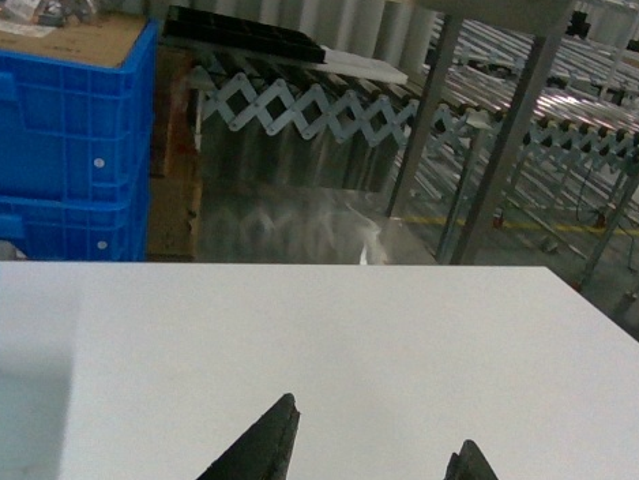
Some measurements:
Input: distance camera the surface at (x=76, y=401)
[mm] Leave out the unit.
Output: 428
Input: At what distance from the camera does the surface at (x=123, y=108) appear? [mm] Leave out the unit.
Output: 608
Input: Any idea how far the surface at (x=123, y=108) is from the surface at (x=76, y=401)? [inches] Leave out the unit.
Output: 12.7
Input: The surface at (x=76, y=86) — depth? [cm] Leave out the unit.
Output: 58.3
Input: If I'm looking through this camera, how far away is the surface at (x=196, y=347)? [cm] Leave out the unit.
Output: 51.6
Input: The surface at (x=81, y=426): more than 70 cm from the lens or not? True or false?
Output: False.
